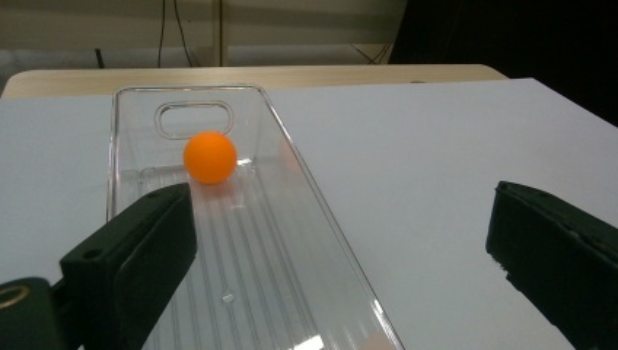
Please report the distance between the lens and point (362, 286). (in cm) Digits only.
13.6
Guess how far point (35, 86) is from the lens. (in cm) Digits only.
33.6
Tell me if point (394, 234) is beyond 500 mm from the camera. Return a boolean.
false
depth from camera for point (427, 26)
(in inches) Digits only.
51.2
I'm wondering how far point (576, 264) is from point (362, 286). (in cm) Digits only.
8.6
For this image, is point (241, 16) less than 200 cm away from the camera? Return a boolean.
true
